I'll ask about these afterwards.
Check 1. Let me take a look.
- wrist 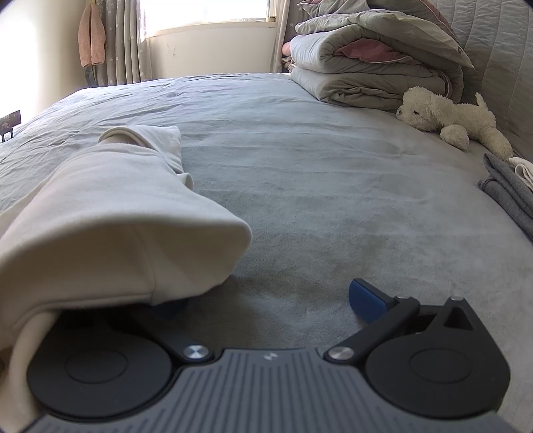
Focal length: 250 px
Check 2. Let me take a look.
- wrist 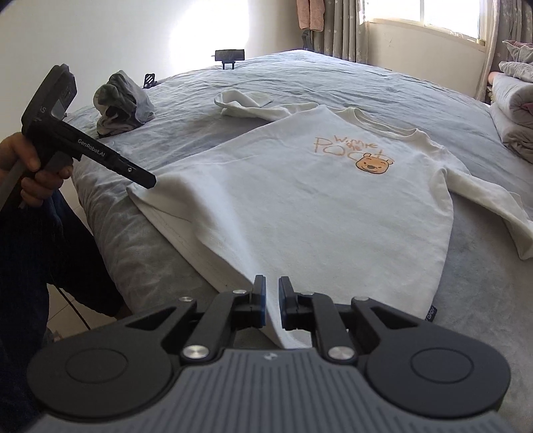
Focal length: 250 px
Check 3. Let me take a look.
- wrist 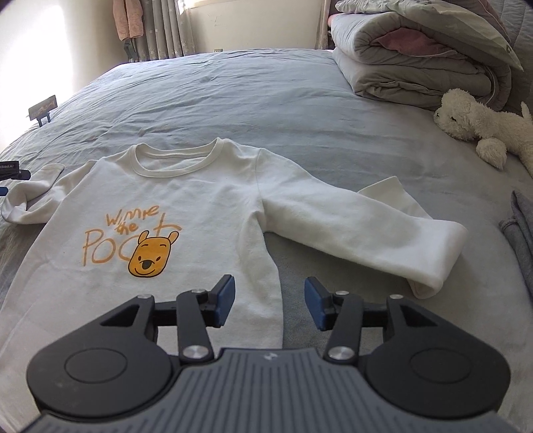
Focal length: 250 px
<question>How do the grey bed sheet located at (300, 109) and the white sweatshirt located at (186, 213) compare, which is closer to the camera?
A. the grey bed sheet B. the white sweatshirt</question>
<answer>B</answer>
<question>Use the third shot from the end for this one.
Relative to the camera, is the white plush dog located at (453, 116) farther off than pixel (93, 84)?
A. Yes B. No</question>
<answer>B</answer>
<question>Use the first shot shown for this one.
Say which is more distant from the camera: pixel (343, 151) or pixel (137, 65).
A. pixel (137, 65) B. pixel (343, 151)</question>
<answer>A</answer>
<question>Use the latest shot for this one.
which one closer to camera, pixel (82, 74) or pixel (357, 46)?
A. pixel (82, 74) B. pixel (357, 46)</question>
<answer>B</answer>
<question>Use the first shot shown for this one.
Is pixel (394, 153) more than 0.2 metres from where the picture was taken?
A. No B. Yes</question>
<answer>B</answer>
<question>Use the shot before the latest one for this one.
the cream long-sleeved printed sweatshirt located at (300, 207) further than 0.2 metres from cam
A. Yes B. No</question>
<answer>A</answer>
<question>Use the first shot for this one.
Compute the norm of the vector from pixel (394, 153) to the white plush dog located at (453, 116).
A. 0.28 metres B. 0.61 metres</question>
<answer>A</answer>
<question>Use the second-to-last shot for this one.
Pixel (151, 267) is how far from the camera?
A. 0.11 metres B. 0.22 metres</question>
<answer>B</answer>
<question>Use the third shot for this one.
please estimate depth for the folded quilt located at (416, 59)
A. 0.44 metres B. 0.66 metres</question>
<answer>A</answer>
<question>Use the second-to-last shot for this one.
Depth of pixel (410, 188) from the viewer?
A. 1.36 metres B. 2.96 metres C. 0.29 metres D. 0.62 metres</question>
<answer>C</answer>
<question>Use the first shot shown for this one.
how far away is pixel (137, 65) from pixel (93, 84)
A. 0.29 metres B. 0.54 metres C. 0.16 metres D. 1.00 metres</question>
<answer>B</answer>
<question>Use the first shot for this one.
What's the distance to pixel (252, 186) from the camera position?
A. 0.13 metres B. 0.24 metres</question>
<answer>B</answer>
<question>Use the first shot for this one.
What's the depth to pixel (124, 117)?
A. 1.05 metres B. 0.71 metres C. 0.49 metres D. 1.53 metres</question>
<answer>C</answer>
